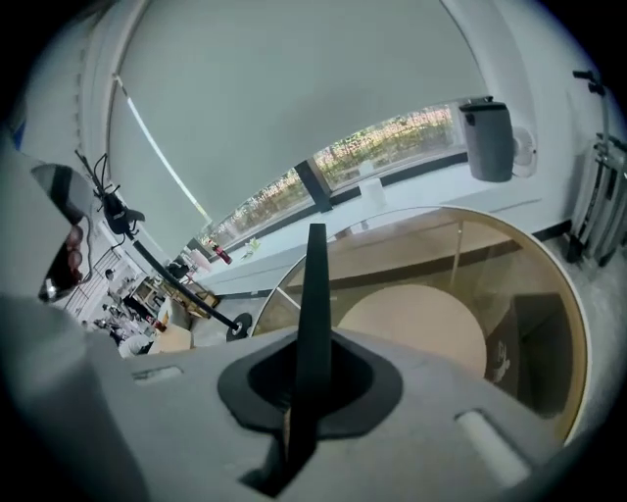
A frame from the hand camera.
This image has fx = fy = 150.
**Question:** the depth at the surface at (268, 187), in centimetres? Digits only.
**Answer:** 97.8

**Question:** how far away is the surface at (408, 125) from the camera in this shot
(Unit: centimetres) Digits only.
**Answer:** 58.2

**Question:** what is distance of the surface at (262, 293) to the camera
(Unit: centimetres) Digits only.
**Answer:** 125.1

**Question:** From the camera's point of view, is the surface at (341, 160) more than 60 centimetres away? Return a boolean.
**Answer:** true

